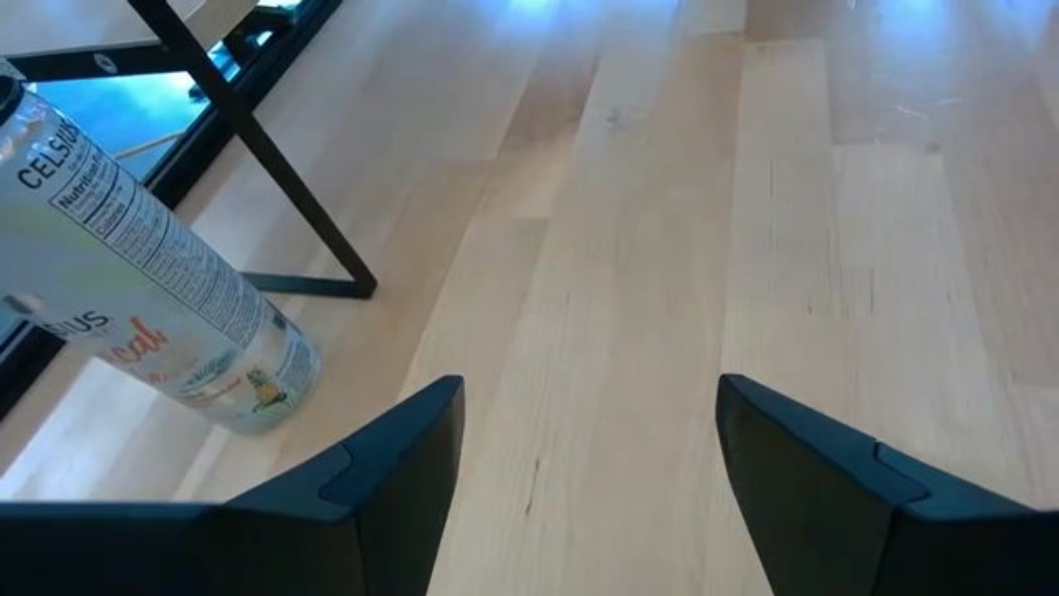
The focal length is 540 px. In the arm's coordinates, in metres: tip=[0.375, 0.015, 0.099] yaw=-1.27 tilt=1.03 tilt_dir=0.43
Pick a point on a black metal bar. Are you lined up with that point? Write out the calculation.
Black metal bar: pixel (288, 181)
Spot straight below the gripper: (627, 535)
Offset right in the image ≈ -0.120 m
Offset up in the image ≈ 0.126 m
Image right, in the arm's axes = (cos(yaw), sin(yaw)) = (cos(-1.27), sin(-1.27)) = (0.296, -0.955)
Image up, in the arm's axes = (-sin(yaw), cos(yaw)) = (0.955, 0.296)
Move = offset right · image right + offset up · image up = -0.120 · (0.296, -0.955) + 0.126 · (0.955, 0.296) = (0.085, 0.152) m
New position = tip + move = (0.375, 0.015) + (0.085, 0.152) = (0.460, 0.167) m
Length of the move = √(0.085² + 0.152²) = 0.174 m
Lined up (within 0.02 m)? 0.174 ≥ 0.02, so no
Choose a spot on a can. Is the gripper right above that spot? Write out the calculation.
Can: pixel (116, 278)
Spot straight below the gripper: (627, 535)
Offset right in the image ≈ -0.150 m
Offset up in the image ≈ 0.060 m
Image right, in the arm's axes = (cos(yaw), sin(yaw)) = (cos(-1.27), sin(-1.27)) = (0.296, -0.955)
Image up, in the arm's axes = (-sin(yaw), cos(yaw)) = (0.955, 0.296)
Move = offset right · image right + offset up · image up = -0.150 · (0.296, -0.955) + 0.060 · (0.955, 0.296) = (0.013, 0.161) m
New position = tip + move = (0.375, 0.015) + (0.013, 0.161) = (0.388, 0.176) m
Length of the move = √(0.013² + 0.161²) = 0.162 m
Lined up (within 0.02 m)? 0.162 ≥ 0.02, so no
